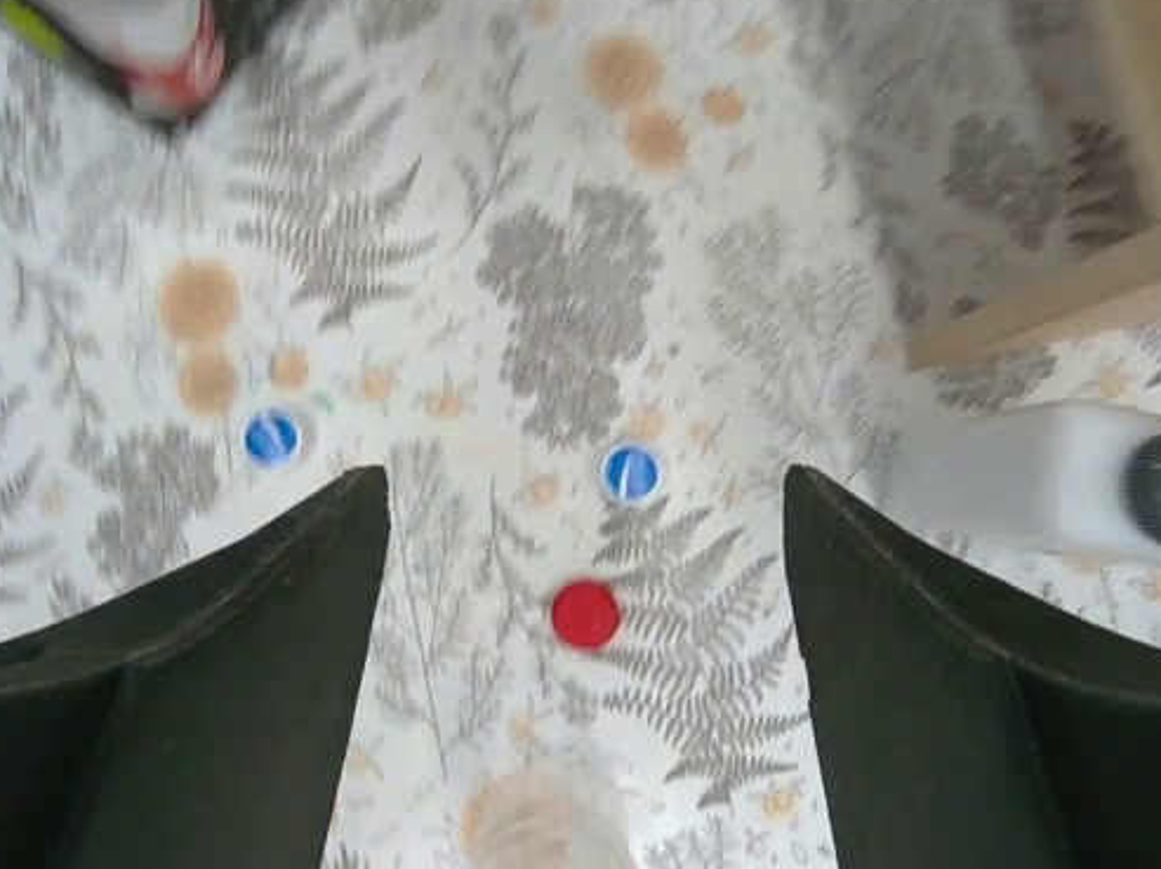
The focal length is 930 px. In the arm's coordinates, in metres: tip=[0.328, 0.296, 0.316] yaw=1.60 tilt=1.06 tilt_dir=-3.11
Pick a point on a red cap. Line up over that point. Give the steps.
Red cap: pixel (582, 613)
Where the gripper would land: (588, 530)
Offset right in the picture ≈ -0.002 m
Offset up in the picture ≈ -0.038 m
Picture right, in the arm's axes = (cos(yaw), sin(yaw)) = (cos(1.60), sin(1.60)) = (-0.029, 1.000)
Picture up, in the arm's axes = (-sin(yaw), cos(yaw)) = (-1.000, -0.029)
Move = offset right × picture right + offset up × picture up = -0.002 × (-0.029, 1.000) + (-0.038) × (-1.000, -0.029) = (0.038, -0.001) m
Target = tip + move = (0.328, 0.296) + (0.038, -0.001) = (0.366, 0.295) m
Length of the move = √(0.038² + (-0.001)²) = 0.038 m
Lined up to begin with (within 0.02 m)? 0.038 ≥ 0.02, so no
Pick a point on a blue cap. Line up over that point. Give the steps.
Blue cap: pixel (274, 436)
Where the gripper would land: (588, 530)
Offset right in the picture ≈ -0.146 m
Offset up in the picture ≈ 0.041 m
Picture right, in the arm's axes = (cos(yaw), sin(yaw)) = (cos(1.60), sin(1.60)) = (-0.029, 1.000)
Picture up, in the arm's axes = (-sin(yaw), cos(yaw)) = (-1.000, -0.029)
Move = offset right × picture right + offset up × picture up = -0.146 × (-0.029, 1.000) + 0.041 × (-1.000, -0.029) = (-0.037, -0.147) m
Target = tip + move = (0.328, 0.296) + (-0.037, -0.147) = (0.291, 0.149) m
Length of the move = √((-0.037)² + (-0.147)²) = 0.152 m
Lined up to begin with (within 0.02 m)? 0.152 ≥ 0.02, so no
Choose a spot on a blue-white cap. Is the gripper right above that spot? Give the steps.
Blue-white cap: pixel (634, 465)
Where the gripper would land: (588, 530)
Offset right in the picture ≈ 0.021 m
Offset up in the picture ≈ 0.029 m
Picture right, in the arm's axes = (cos(yaw), sin(yaw)) = (cos(1.60), sin(1.60)) = (-0.029, 1.000)
Picture up, in the arm's axes = (-sin(yaw), cos(yaw)) = (-1.000, -0.029)
Move = offset right × picture right + offset up × picture up = 0.021 × (-0.029, 1.000) + 0.029 × (-1.000, -0.029) = (-0.030, 0.020) m
Target = tip + move = (0.328, 0.296) + (-0.030, 0.020) = (0.298, 0.316) m
Length of the move = √((-0.030)² + 0.020²) = 0.036 m
Lined up (within 0.02 m)? 0.036 ≥ 0.02, so no
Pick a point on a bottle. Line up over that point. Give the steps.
Bottle: pixel (1075, 476)
Where the gripper would land: (588, 530)
Offset right in the picture ≈ 0.148 m
Offset up in the picture ≈ 0.013 m
Picture right, in the arm's axes = (cos(yaw), sin(yaw)) = (cos(1.60), sin(1.60)) = (-0.029, 1.000)
Picture up, in the arm's axes = (-sin(yaw), cos(yaw)) = (-1.000, -0.029)
Move = offset right × picture right + offset up × picture up = 0.148 × (-0.029, 1.000) + 0.013 × (-1.000, -0.029) = (-0.017, 0.148) m
Target = tip + move = (0.328, 0.296) + (-0.017, 0.148) = (0.311, 0.444) m
Length of the move = √((-0.017)² + 0.148²) = 0.149 m
Lined up to begin with (within 0.02 m)? 0.149 ≥ 0.02, so no
